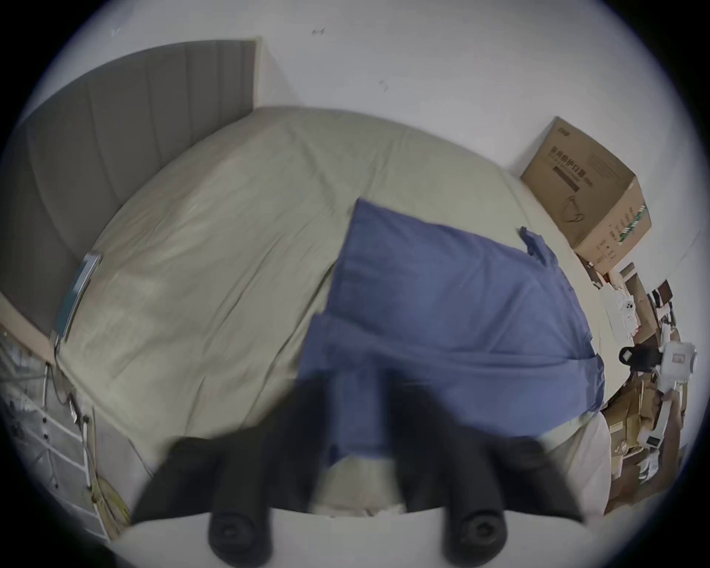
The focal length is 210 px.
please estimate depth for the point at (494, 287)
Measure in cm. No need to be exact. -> about 30 cm
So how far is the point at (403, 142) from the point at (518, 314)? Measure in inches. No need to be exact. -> about 25 in
